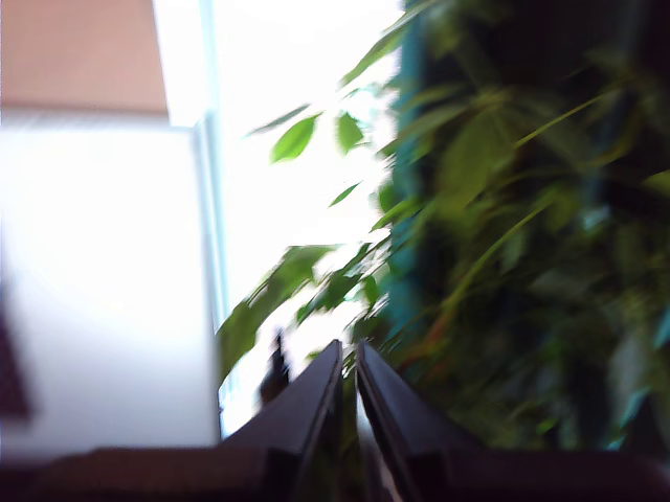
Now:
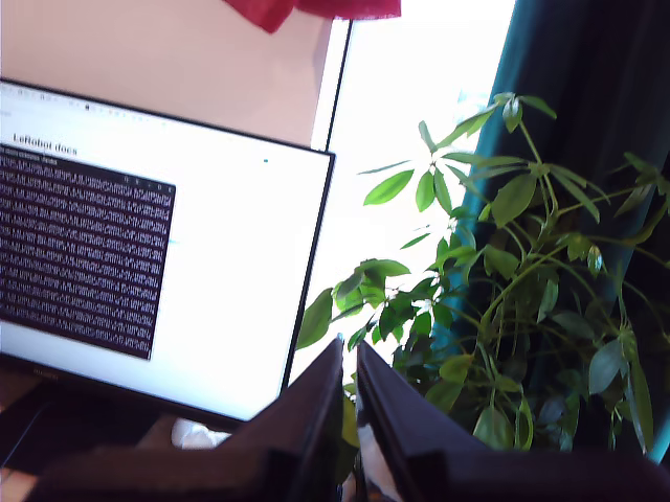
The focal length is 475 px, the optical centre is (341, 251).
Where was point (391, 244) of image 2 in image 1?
[313, 209]
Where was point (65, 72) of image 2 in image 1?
out of view
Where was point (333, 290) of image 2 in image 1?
[250, 300]
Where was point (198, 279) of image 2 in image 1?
[63, 329]
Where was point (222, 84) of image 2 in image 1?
[19, 42]
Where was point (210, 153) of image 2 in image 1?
[19, 157]
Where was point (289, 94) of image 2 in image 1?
[122, 40]
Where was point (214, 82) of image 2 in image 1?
[6, 41]
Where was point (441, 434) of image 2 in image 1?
on the gripper
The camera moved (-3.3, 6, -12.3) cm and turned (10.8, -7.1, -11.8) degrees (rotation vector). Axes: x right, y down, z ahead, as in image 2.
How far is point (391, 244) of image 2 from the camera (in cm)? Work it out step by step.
Same point in image 1: (313, 209)
Lens distortion: small
With the camera's turn undone = (313, 209) rotated by (-10.8, 7.1, 11.8) degrees = (372, 300)
Shift in y = 300 - 244 = 56 px
Pixels from centre = 300 - 251 = 49 px
Depth = (focal length · move down - pixels from centre · move ahead) / shift = (475 · 6 - 49 · (-12.3)) / 56 = (2850 - (-602.7)) / 56 = 3452.7 / 56 = 61.7 cm
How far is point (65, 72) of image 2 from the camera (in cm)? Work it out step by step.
Same point in image 1: out of view, so can't triangulate
Depth by eye ≈ 55.2 cm
